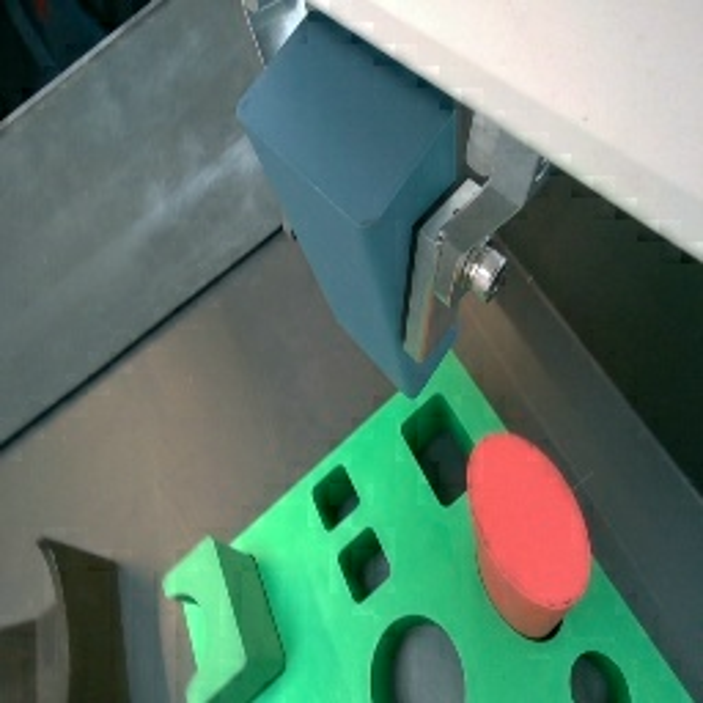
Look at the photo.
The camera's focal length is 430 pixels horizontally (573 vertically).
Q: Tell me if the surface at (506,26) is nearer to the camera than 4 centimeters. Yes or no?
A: no
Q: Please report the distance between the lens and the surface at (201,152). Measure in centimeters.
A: 45.4
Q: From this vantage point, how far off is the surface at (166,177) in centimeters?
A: 45.3
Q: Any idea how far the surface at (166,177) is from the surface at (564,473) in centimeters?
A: 42.8
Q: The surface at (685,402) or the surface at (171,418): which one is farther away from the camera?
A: surface at (171,418)
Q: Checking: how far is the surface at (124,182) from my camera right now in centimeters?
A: 45.1
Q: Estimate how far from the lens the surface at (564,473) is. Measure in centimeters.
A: 29.9
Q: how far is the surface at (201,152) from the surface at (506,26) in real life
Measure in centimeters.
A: 44.3
